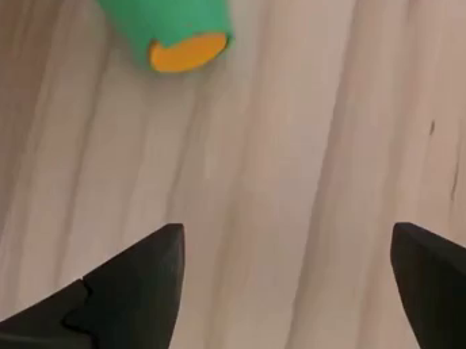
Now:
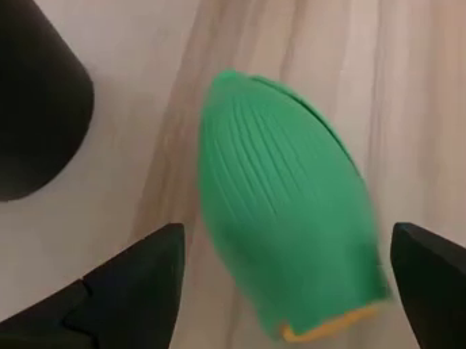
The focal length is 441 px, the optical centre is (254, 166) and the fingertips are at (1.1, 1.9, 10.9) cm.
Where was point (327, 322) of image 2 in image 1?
[186, 40]
